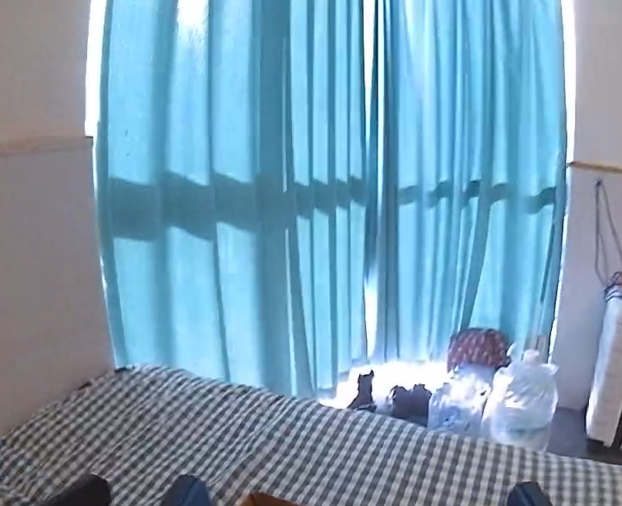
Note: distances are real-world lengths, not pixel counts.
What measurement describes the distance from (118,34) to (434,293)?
192.5cm

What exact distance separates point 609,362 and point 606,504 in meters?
1.335

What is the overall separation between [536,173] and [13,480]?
227.5 cm

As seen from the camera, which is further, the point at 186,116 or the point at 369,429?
the point at 186,116

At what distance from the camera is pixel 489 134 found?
7.090ft

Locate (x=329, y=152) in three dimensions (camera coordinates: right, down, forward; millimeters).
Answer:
(68, -410, 1903)

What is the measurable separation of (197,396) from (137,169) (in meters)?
0.561

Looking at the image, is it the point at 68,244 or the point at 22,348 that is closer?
the point at 22,348

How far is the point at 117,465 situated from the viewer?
0.634 m

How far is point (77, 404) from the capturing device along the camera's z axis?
30.78 inches

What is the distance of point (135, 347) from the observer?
1.096 m

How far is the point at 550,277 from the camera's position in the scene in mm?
2078

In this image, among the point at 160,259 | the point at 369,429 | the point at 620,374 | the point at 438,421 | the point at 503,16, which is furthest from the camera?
the point at 503,16

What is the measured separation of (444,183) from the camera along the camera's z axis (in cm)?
228.8

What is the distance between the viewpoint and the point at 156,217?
1.147 m

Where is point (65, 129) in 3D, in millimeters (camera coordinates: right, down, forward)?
(-466, -257, 806)

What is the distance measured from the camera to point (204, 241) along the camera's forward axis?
4.198 ft

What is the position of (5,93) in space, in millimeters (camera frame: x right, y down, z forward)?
(-528, -306, 673)

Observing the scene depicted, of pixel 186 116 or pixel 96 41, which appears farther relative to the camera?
pixel 186 116

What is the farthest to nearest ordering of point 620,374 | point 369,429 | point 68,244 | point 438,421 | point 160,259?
1. point 438,421
2. point 620,374
3. point 160,259
4. point 68,244
5. point 369,429

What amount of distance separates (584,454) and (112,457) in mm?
1798

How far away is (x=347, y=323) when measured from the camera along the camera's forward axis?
2.183 meters

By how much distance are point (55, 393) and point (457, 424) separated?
1.468m
